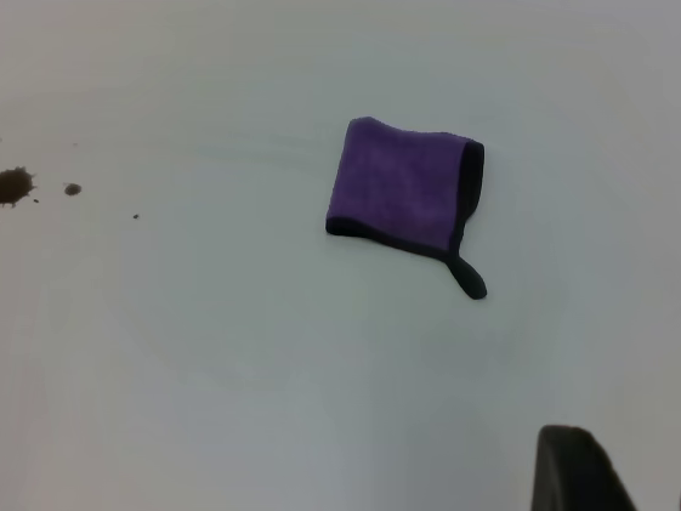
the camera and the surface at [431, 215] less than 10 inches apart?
no
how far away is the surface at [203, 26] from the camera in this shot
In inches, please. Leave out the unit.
29
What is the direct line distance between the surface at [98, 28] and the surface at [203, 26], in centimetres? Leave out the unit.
10
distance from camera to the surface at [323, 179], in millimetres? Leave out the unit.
619
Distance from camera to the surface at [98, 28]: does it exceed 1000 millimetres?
no
